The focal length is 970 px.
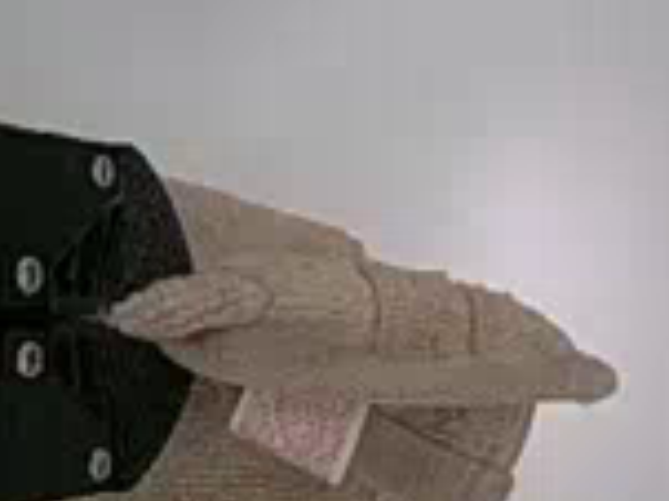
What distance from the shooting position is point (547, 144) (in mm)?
476

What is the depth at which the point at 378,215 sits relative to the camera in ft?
1.324

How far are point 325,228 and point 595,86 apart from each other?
23.2 centimetres

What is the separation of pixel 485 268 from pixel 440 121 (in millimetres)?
77

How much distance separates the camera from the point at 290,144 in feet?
1.316

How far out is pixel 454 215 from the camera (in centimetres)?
42.4

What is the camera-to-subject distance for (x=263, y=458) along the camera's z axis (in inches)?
11.96

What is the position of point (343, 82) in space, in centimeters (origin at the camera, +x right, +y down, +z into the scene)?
(0.6, -7.3, 43.2)

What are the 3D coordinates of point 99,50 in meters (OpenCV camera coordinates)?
(-0.083, -0.073, 0.380)

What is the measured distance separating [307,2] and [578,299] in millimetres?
180

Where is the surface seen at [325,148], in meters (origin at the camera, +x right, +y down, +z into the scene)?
(-0.002, -0.042, 0.410)

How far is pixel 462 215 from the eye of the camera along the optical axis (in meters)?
0.426

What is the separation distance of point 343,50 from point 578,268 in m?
0.146

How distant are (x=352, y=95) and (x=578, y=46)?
0.165 meters

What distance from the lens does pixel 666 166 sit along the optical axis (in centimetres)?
51.1

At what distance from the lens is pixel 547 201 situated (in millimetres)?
456

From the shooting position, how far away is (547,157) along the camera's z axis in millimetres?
471
